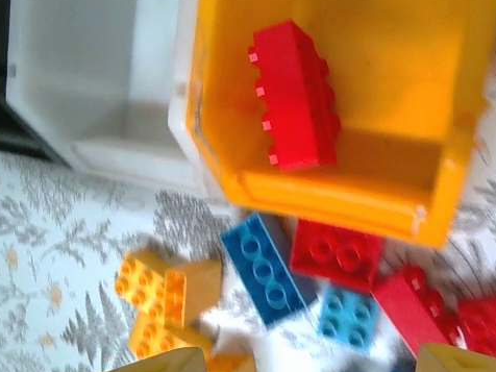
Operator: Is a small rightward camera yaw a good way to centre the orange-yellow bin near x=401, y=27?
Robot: yes
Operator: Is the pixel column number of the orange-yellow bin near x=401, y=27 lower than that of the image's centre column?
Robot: no
